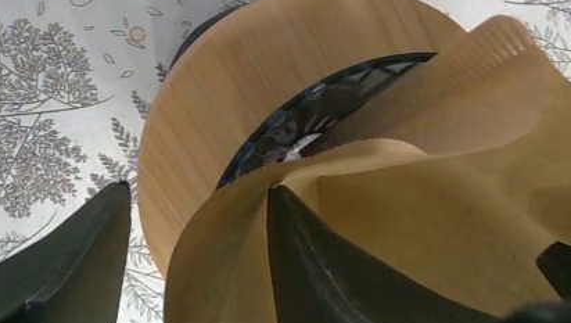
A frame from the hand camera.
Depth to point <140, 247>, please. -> Roughly 332 millimetres.
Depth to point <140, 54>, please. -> Roughly 298 millimetres.
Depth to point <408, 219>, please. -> Roughly 141 millimetres.
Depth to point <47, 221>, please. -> Roughly 314 millimetres.
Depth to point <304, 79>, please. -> Roughly 155 millimetres.
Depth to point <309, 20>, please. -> Roughly 162 millimetres.
